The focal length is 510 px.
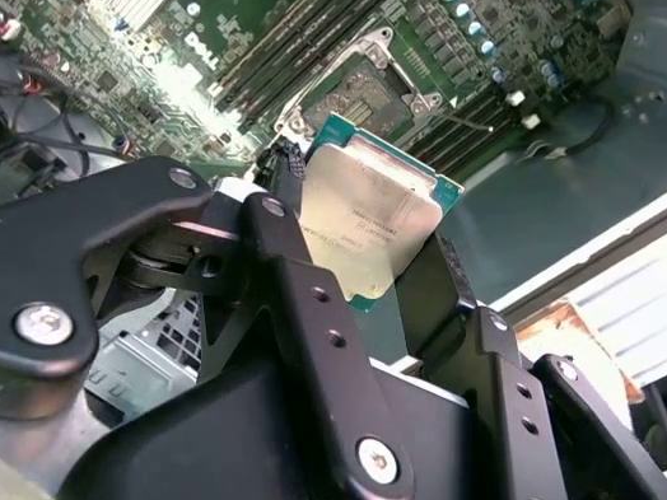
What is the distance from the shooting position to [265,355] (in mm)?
83

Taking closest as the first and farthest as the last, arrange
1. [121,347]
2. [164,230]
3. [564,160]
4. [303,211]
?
[164,230], [303,211], [564,160], [121,347]

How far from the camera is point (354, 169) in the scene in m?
0.142

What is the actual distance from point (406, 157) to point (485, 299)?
141mm

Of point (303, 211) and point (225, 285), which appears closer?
point (225, 285)

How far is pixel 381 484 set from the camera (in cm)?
6.2

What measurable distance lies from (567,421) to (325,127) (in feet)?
0.307

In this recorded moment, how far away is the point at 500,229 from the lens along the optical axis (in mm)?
311

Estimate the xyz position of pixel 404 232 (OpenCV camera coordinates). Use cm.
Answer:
(2.1, -0.5, 15.4)

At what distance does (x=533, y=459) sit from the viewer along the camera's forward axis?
0.081 meters

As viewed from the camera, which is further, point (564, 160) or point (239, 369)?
point (564, 160)

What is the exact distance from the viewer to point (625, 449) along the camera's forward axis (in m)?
0.098

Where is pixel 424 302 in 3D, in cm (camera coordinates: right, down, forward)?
(2.6, 1.5, 14.5)

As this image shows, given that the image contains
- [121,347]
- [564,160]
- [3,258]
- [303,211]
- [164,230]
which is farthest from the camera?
[121,347]

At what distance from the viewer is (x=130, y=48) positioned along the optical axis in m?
0.332

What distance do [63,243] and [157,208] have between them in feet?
0.071

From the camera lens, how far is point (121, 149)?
356mm

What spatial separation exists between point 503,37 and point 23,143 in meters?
0.317

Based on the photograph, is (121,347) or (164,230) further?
(121,347)

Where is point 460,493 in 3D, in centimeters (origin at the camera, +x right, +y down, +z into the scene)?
(1.9, 3.7, 7.6)

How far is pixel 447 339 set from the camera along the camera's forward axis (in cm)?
12.8

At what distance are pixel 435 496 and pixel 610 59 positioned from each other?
355mm

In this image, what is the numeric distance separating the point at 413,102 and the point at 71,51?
0.233 meters
